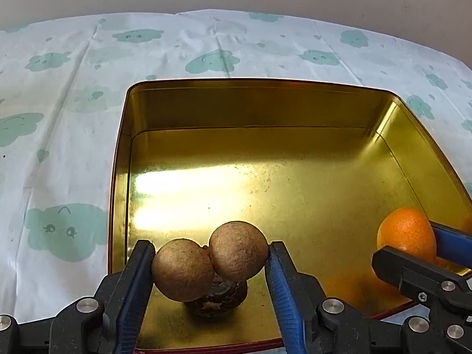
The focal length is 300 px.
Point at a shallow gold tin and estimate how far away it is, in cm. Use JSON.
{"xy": [311, 162], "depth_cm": 23.4}
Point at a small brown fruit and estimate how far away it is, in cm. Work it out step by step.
Pixel: (238, 245)
Edges: (229, 221), (248, 279)
Size in the image = √((248 - 229)² + (279 - 221)²) = 61 px
Physical size ≈ 2.3 cm
Distance = focal length · physical size / size in the image = 300 · 2.3 / 61 = 11.3 cm
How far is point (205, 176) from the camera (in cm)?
21.6
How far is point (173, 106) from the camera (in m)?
0.223
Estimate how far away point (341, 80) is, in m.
0.330
